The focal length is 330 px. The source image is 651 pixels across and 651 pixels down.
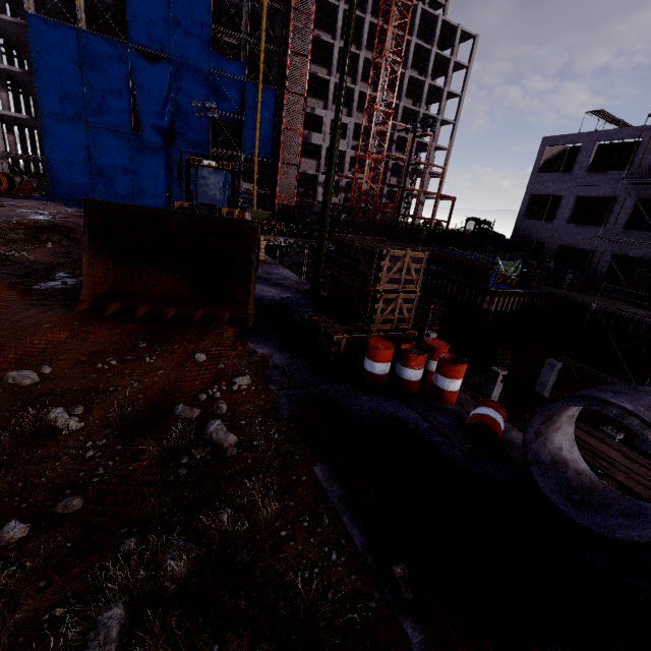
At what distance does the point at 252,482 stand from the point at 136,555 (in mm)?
1350

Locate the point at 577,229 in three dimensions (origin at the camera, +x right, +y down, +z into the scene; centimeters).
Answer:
(2083, -795, 2694)

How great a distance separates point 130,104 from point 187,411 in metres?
43.2

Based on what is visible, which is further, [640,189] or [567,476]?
[640,189]

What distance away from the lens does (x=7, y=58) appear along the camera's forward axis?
36.4 meters

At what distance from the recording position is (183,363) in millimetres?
6398

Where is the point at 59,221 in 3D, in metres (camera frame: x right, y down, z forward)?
(-17.65, -6.92, 21.59)

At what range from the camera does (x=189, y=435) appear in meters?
4.42

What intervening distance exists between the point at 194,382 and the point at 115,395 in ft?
4.02

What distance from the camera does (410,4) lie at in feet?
115

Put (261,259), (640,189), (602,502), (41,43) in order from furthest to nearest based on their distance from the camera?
(41,43), (640,189), (261,259), (602,502)

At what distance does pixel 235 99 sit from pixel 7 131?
2500 cm

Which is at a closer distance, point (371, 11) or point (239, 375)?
point (239, 375)

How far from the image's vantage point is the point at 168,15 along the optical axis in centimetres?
3369

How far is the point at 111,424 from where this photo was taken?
186 inches

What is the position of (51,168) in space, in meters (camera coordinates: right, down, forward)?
(-28.69, -16.45, 34.06)

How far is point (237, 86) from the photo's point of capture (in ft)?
127

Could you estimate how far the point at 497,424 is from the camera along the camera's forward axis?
5.21 m

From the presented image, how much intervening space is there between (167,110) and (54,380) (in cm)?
4148

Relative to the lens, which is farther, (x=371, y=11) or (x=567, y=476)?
(x=371, y=11)

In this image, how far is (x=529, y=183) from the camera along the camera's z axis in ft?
99.2

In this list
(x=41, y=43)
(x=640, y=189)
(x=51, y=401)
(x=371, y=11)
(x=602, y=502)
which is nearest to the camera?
(x=602, y=502)

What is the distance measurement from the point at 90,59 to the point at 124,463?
4506 cm
